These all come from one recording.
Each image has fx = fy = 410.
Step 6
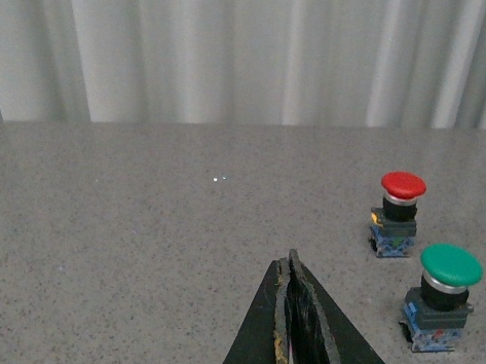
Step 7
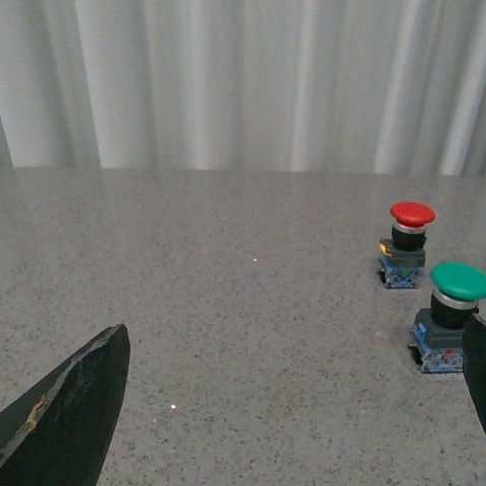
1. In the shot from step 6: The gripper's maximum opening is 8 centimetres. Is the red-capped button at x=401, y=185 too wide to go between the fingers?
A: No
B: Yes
A
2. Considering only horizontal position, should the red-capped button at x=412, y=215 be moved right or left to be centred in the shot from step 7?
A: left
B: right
A
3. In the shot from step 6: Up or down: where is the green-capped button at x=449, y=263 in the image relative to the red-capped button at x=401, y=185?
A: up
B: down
B
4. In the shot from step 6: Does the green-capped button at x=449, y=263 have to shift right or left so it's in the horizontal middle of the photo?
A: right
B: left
B
